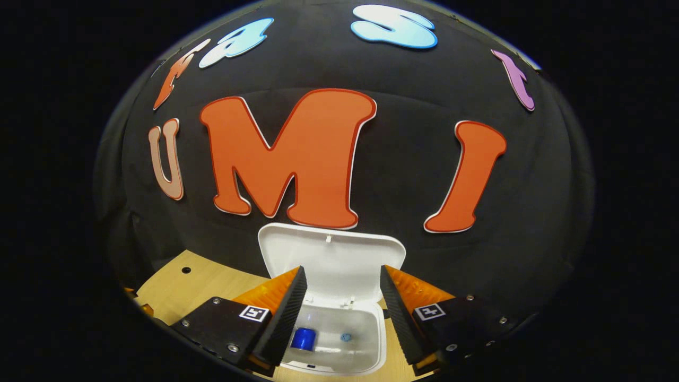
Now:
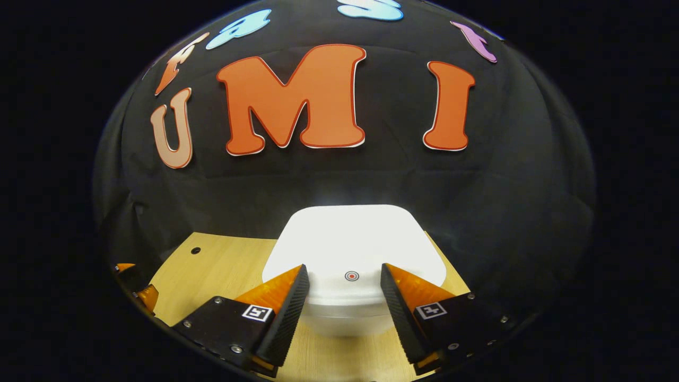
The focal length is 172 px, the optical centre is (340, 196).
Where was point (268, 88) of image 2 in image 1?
[252, 148]
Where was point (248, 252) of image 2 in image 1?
[237, 282]
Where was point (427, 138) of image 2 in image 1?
[429, 223]
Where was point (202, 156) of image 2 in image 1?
[192, 198]
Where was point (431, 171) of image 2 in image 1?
[425, 250]
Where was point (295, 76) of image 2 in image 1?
[282, 137]
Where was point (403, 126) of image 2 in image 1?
[405, 209]
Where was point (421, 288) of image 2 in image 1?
on the gripper
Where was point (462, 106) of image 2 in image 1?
[481, 183]
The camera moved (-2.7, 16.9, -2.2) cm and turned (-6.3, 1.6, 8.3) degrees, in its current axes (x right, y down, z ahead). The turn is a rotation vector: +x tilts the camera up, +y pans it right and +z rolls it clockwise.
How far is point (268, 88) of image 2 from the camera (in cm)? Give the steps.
In image 1: (252, 148)
Lens distortion: too large to triangulate
Depth by eye ≈ 28.8 cm
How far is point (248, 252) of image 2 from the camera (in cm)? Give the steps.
In image 1: (237, 282)
Lens distortion: too large to triangulate
Depth by eye ≈ 57.6 cm
